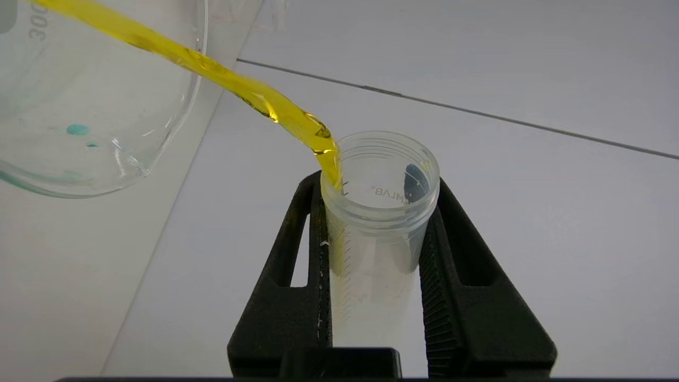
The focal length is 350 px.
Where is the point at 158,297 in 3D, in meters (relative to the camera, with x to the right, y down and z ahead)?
(-0.161, 0.090, 0.302)

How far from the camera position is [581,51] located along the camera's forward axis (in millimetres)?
426

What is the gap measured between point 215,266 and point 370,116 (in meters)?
0.222

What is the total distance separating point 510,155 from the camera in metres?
0.372

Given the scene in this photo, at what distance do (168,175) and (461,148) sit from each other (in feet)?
0.966

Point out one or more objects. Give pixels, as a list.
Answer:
- tilted test tube (379, 212)

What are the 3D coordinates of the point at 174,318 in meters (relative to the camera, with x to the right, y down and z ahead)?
(-0.144, 0.106, 0.296)

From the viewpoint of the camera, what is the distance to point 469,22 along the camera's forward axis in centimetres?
43.6

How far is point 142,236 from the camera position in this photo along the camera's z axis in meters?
0.290

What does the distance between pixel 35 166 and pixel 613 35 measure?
0.596m

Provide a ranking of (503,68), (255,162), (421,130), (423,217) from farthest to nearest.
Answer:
1. (503,68)
2. (421,130)
3. (255,162)
4. (423,217)

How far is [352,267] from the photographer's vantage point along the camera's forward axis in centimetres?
14.3

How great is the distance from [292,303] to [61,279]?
0.193m

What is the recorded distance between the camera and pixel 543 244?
339 mm

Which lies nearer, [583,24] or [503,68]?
[503,68]

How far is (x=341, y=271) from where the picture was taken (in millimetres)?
148

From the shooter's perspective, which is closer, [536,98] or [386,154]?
[386,154]

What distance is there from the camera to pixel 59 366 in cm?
22.6
